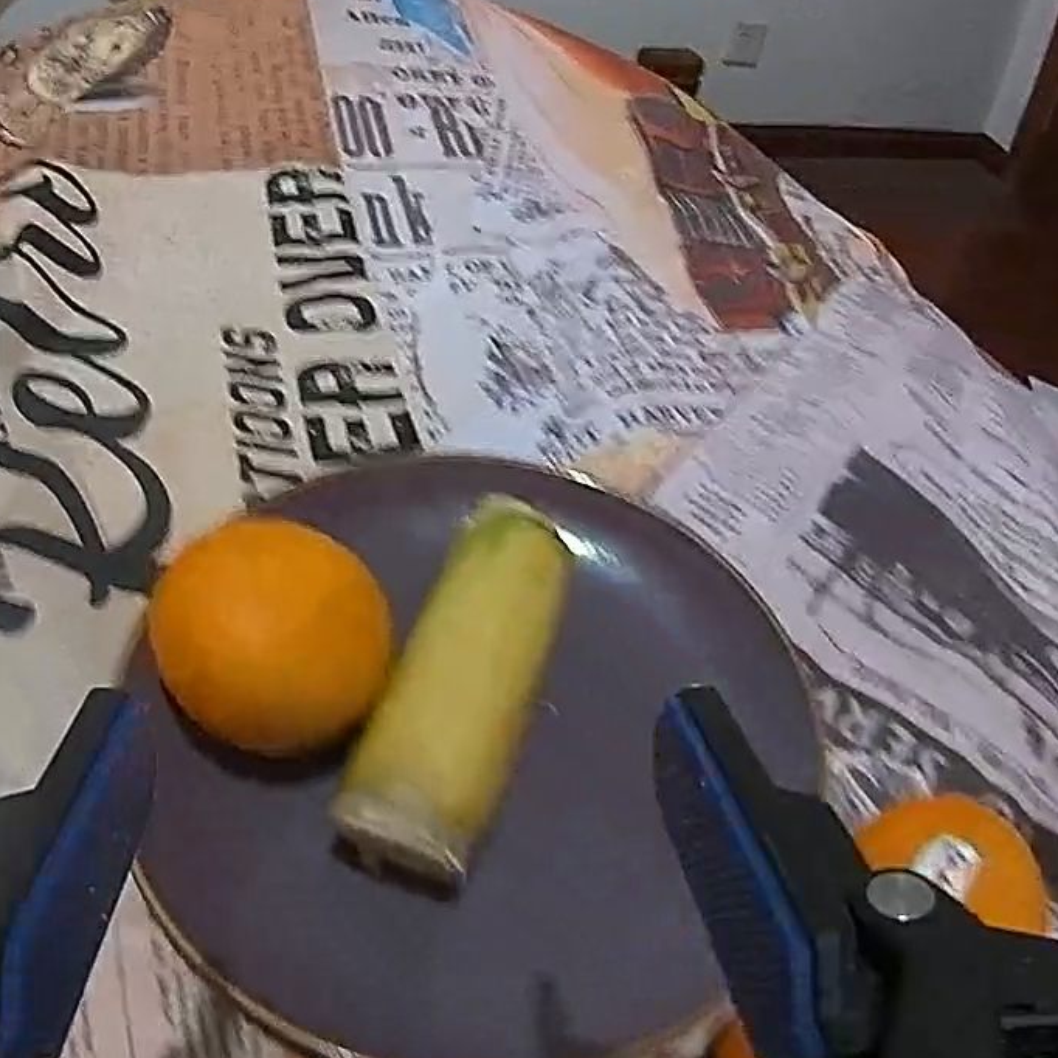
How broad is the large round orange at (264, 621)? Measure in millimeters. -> approx. 59 millimeters
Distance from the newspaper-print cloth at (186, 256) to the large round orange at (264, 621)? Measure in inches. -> approx. 10.1 inches
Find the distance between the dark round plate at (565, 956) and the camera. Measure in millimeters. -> approx. 212 millimeters
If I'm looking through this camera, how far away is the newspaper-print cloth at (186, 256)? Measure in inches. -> approx. 17.0 inches
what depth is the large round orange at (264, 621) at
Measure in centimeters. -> approx. 22.5 centimeters
